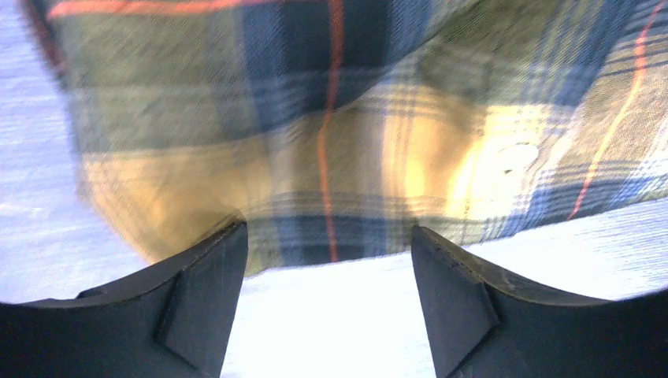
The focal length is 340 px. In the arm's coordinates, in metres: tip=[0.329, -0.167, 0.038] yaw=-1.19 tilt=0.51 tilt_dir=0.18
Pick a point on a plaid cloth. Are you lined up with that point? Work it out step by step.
Plaid cloth: at (342, 121)
Going straight down, the gripper lands at: (328, 231)
Gap right in the image ~ 0.005 m
Gap up in the image ~ 0.050 m
Image right, in the arm's axes = (cos(yaw), sin(yaw)) = (cos(-1.19), sin(-1.19)) = (0.372, -0.928)
Image up, in the arm's axes = (-sin(yaw), cos(yaw)) = (0.928, 0.372)
Move = gap right * image right + gap up * image up = 0.005 * (0.372, -0.928) + 0.050 * (0.928, 0.372) = (0.048, 0.014) m
Goal = tip + move = (0.329, -0.167) + (0.048, 0.014) = (0.377, -0.153) m
Length of the move = sqrt(0.048**2 + 0.014**2) = 0.050 m
Lined up (within 0.02 m)? 0.050 >= 0.02, so no
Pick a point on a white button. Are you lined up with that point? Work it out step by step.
White button: at (518, 155)
Going straight down, the gripper lands at: (328, 231)
Gap right in the image ~ 0.070 m
Gap up in the image ~ 0.038 m
Image right, in the arm's axes = (cos(yaw), sin(yaw)) = (cos(-1.19), sin(-1.19)) = (0.372, -0.928)
Image up, in the arm's axes = (-sin(yaw), cos(yaw)) = (0.928, 0.372)
Move = gap right * image right + gap up * image up = 0.070 * (0.372, -0.928) + 0.038 * (0.928, 0.372) = (0.061, -0.051) m
Goal = tip + move = (0.329, -0.167) + (0.061, -0.051) = (0.390, -0.218) m
Length of the move = sqrt(0.061**2 + (-0.051)**2) = 0.080 m
Lined up (within 0.02 m)? 0.080 >= 0.02, so no
